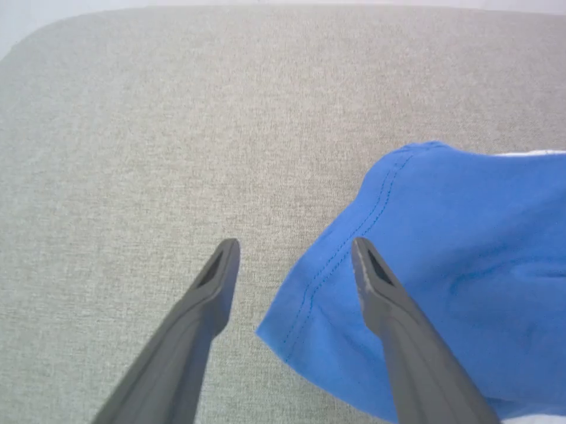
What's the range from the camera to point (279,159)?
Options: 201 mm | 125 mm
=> 201 mm
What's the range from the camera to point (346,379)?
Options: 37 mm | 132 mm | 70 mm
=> 132 mm
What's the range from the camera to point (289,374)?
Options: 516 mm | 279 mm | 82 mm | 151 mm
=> 151 mm
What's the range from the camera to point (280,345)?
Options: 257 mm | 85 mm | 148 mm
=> 148 mm
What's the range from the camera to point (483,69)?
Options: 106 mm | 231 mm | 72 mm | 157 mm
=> 231 mm
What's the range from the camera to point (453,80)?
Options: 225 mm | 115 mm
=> 225 mm
